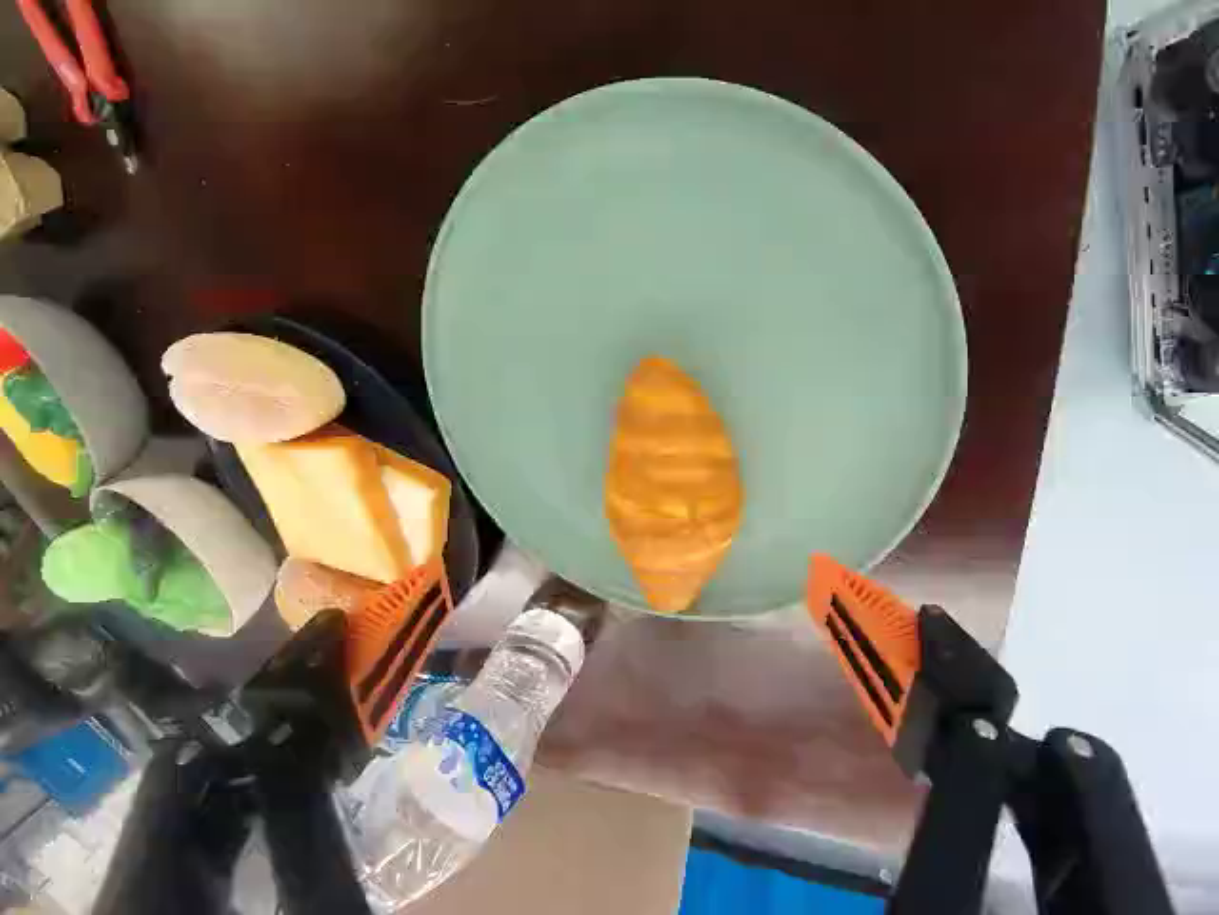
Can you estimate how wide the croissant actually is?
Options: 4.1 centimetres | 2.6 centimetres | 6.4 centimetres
6.4 centimetres
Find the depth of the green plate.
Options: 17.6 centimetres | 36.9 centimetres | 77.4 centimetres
17.6 centimetres
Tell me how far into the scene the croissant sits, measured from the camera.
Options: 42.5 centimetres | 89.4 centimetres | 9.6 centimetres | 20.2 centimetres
20.2 centimetres
